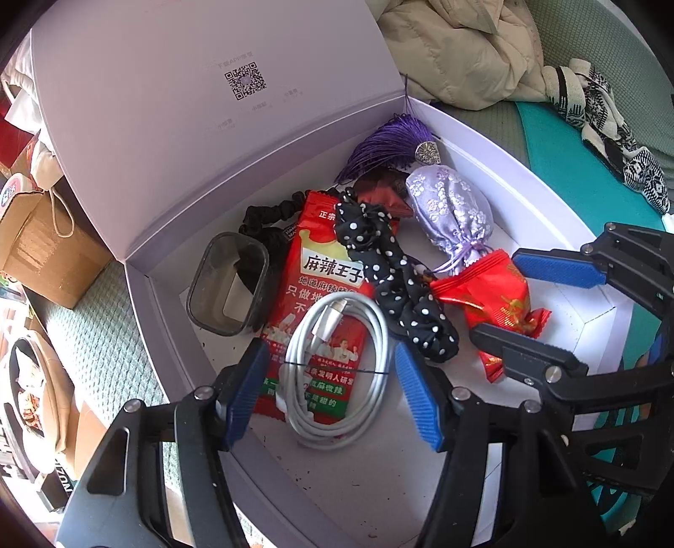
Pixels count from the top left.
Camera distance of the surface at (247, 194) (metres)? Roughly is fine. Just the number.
0.13
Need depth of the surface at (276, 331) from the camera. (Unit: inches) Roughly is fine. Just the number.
5
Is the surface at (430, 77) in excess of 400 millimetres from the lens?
No
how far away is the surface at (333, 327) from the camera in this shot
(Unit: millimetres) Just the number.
115
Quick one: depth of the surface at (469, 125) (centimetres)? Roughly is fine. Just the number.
19
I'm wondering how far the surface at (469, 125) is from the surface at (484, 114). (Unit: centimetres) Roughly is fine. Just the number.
4
